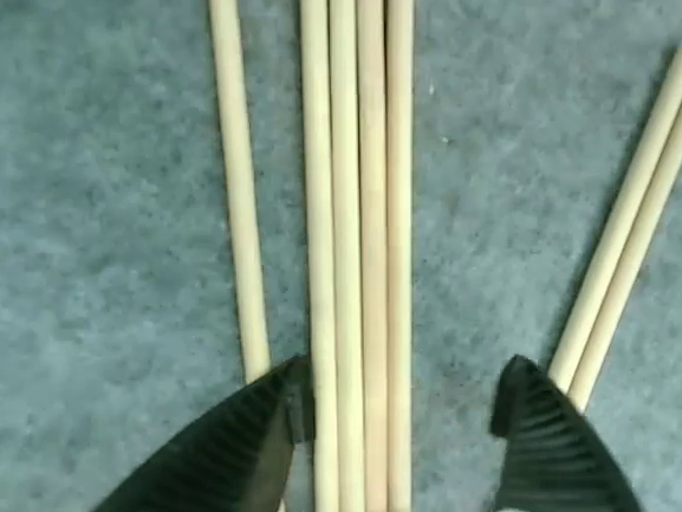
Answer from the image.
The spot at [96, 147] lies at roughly 111 millimeters from the camera.
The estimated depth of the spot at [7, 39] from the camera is 105 millimeters.
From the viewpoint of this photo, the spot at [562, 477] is 87 millimeters away.
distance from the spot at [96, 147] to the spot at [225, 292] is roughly 40 millimeters
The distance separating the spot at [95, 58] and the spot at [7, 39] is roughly 16 millimeters.
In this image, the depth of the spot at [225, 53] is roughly 110 millimeters.
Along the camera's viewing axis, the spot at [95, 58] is 109 millimeters out.
